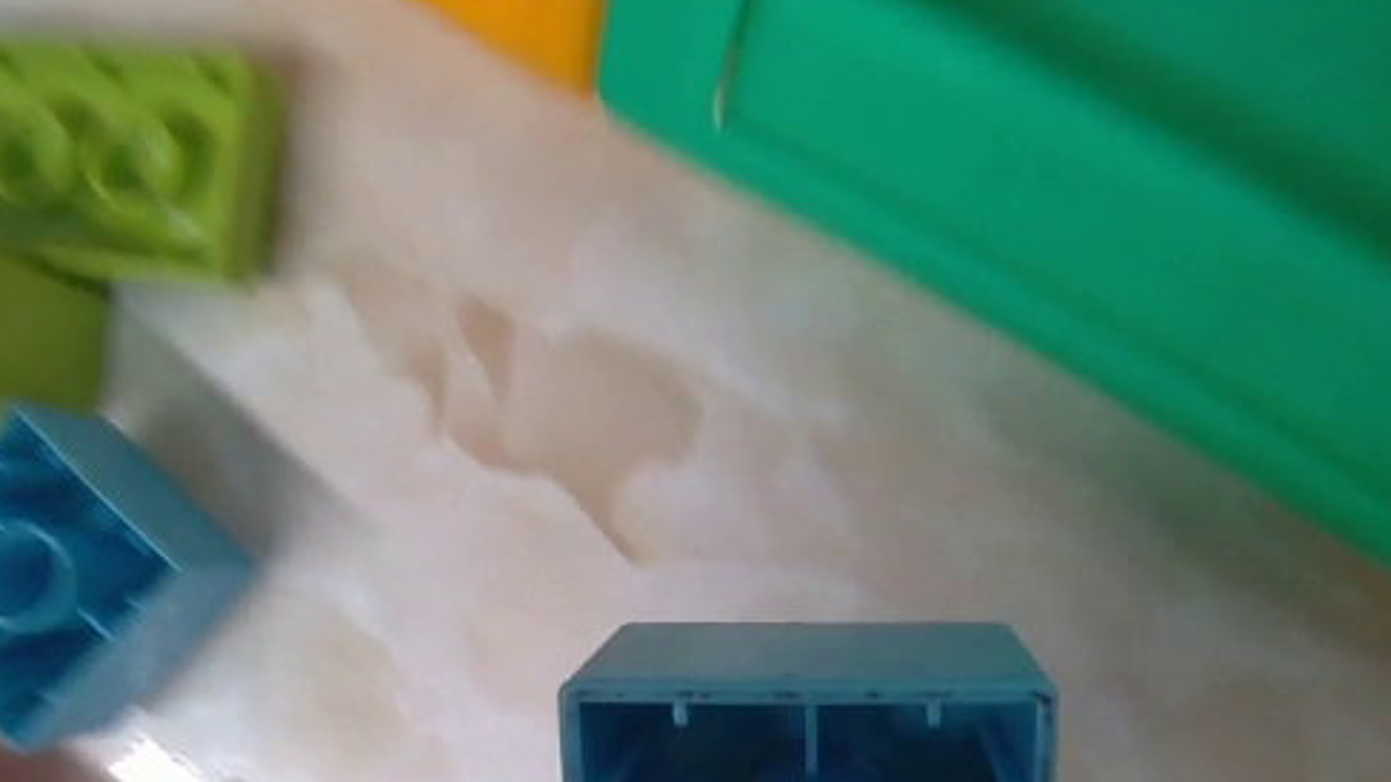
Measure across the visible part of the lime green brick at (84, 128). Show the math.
Real size ≈ 3.3 cm
Endpoints: (75, 273), (90, 42)
Size in the image = √((90 − 75)² + (273 − 42)²) = 231 px
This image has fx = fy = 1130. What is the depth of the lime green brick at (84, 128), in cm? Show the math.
Distance = focal length × real size ÷ size in the image = 1130 × 3.3 ÷ 231 = 16.1 cm
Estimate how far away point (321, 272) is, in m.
0.166
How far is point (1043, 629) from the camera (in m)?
0.158
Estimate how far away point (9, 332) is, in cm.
14.8
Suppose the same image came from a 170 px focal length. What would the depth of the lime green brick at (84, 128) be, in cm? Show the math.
Distance = focal length × real size ÷ size in the image = 170 × 3.3 ÷ 231 = 2.4 cm
